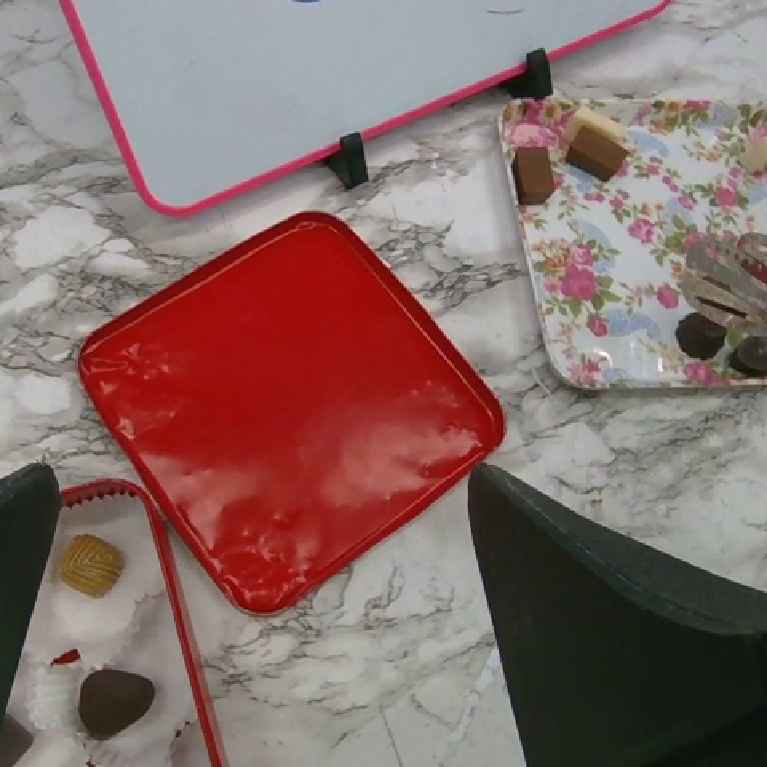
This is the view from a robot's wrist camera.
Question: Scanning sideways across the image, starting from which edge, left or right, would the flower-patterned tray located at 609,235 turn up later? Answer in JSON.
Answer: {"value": "left"}

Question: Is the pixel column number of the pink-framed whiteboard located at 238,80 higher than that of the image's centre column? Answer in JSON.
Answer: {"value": "no"}

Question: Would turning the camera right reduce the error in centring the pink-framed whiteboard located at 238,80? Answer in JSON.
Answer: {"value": "no"}

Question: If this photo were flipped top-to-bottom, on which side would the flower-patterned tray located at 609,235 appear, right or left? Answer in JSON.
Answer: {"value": "right"}

